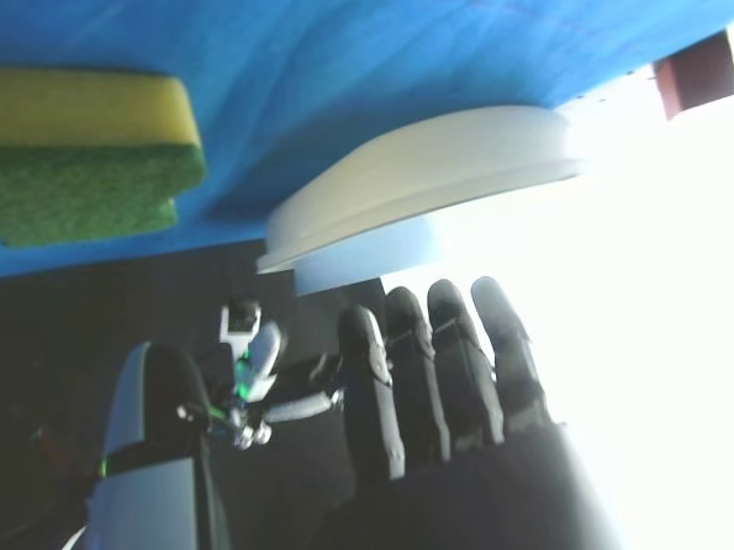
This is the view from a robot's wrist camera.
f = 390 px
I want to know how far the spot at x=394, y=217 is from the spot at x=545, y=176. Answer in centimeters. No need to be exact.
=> distance from the spot at x=394, y=217 to the spot at x=545, y=176 is roughly 7 centimetres
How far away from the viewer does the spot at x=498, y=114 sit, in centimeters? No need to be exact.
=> The spot at x=498, y=114 appears at a camera distance of 19 centimetres.
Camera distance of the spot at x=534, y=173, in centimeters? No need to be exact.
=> The scene depth at the spot at x=534, y=173 is 17 centimetres.
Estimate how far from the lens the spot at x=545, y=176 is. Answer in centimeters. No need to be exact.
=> The spot at x=545, y=176 is at a depth of 17 centimetres.
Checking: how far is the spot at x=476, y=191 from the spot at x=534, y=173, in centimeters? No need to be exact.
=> The spot at x=476, y=191 and the spot at x=534, y=173 sit about 3 centimetres from each other.
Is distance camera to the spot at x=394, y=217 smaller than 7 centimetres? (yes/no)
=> No.
